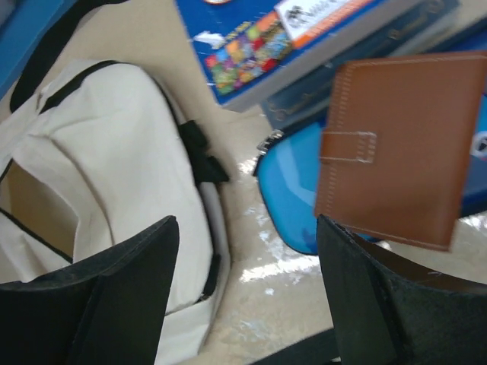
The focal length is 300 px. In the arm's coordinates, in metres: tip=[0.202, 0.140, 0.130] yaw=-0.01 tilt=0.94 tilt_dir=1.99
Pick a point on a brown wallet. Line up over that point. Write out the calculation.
Brown wallet: at (396, 138)
Where the gripper would land: (301, 206)
Error right in the image ≈ 0.063 m
Error up in the image ≈ 0.045 m
Image right, in the arm's axes = (cos(yaw), sin(yaw)) = (cos(-0.01), sin(-0.01)) = (1.000, -0.010)
Image up, in the arm's axes = (-sin(yaw), cos(yaw)) = (0.010, 1.000)
Move = error right × image right + error up × image up = 0.063 × (1.000, -0.010) + 0.045 × (0.010, 1.000) = (0.063, 0.044) m
Goal = tip + move = (0.202, 0.140) + (0.063, 0.044) = (0.265, 0.184) m
Distance to move = √(0.063² + 0.044²) = 0.077 m
Lined up already (within 0.02 m)? 0.077 ≥ 0.02, so no
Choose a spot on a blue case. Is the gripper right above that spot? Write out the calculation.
Blue case: at (286, 172)
Where the gripper would land: (301, 206)
Error right in the image ≈ -0.012 m
Error up in the image ≈ 0.025 m
Image right, in the arm's axes = (cos(yaw), sin(yaw)) = (cos(-0.01), sin(-0.01)) = (1.000, -0.010)
Image up, in the arm's axes = (-sin(yaw), cos(yaw)) = (0.010, 1.000)
Move = error right × image right + error up × image up = -0.012 × (1.000, -0.010) + 0.025 × (0.010, 1.000) = (-0.012, 0.025) m
Goal = tip + move = (0.202, 0.140) + (-0.012, 0.025) = (0.190, 0.165) m
Distance to move = √((-0.012)² + 0.025²) = 0.028 m
Lined up (within 0.02 m)? 0.028 ≥ 0.02, so no
